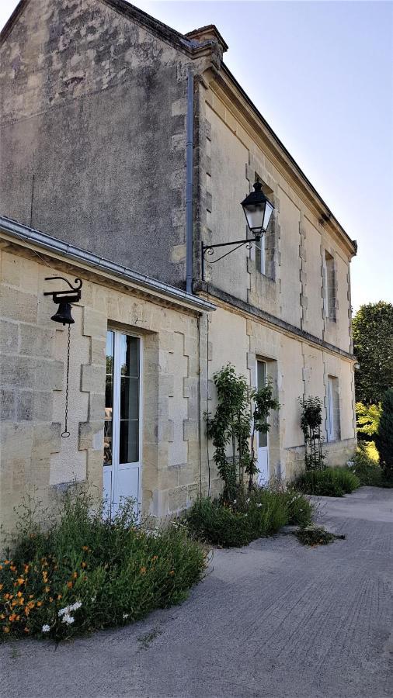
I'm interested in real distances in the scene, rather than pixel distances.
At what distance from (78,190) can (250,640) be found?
6514mm

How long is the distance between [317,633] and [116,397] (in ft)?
9.44

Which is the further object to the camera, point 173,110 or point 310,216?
point 310,216

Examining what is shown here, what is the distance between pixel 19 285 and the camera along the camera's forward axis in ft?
13.4

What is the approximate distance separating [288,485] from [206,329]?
3.96 metres

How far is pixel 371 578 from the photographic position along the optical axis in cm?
457

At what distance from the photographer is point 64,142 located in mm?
8094

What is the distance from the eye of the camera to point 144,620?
139 inches

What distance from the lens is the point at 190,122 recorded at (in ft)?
22.9

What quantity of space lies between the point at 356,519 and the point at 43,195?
656cm

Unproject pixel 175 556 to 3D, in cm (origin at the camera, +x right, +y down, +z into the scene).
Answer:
(-16, 159, 408)

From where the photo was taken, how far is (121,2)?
7.74 meters

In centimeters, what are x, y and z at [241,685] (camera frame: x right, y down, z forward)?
(23, 175, 276)

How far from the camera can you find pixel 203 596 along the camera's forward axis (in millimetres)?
4035

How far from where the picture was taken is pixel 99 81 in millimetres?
7934

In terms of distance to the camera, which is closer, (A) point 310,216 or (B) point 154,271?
(B) point 154,271

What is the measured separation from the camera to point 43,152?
27.2 ft

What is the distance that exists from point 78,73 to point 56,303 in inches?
216

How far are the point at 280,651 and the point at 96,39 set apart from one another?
836 cm

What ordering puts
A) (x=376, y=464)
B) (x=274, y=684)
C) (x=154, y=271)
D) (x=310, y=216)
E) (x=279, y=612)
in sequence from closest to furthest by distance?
(x=274, y=684), (x=279, y=612), (x=154, y=271), (x=310, y=216), (x=376, y=464)

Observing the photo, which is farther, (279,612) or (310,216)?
(310,216)

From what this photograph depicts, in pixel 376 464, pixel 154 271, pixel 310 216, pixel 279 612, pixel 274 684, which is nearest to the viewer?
pixel 274 684

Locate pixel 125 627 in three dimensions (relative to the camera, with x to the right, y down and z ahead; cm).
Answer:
(-46, 179, 342)
